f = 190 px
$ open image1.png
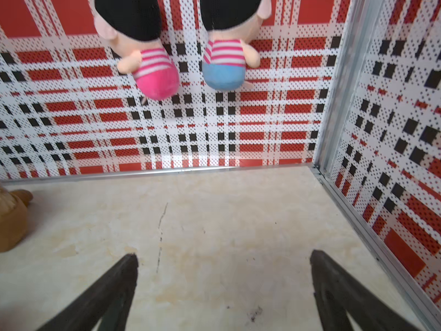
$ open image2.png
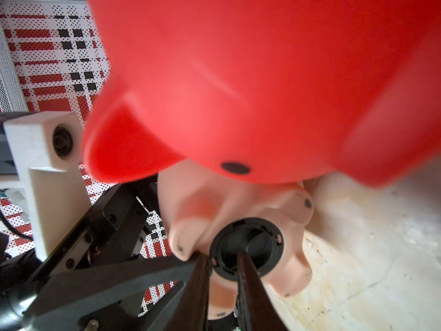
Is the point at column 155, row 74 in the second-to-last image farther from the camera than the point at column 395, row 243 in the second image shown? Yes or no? Yes.
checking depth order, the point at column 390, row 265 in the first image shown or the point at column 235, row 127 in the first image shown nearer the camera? The point at column 390, row 265 in the first image shown.
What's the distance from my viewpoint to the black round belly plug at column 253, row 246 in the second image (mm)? 109 millimeters.
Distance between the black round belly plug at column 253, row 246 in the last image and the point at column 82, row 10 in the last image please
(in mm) 770 millimeters.
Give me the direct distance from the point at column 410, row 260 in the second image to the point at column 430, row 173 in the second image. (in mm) 41 millimeters.
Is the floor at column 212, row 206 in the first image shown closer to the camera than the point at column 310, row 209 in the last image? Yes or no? No.
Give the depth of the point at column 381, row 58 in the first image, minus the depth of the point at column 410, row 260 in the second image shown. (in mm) 254 millimeters.
